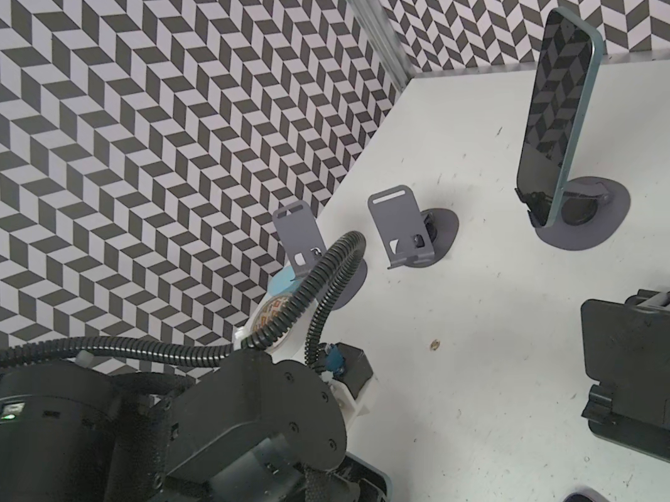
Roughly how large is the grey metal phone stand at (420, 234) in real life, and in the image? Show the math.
True size ≈ 8.8 cm
Edge pixels: (403, 185), (431, 264)
Apparent size = √((431 - 403)² + (264 - 185)²) = 84 px
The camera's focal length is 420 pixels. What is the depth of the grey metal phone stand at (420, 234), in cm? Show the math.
Depth = focal length · true size / apparent size = 420 · 8.8 / 84 = 44.0 cm
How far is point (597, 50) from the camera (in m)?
0.27
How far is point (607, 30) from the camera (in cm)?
49.8
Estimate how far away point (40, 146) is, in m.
0.49
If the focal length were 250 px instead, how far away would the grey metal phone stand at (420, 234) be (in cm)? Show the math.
Depth = focal length · true size / apparent size = 250 · 8.8 / 84 = 26.2 cm
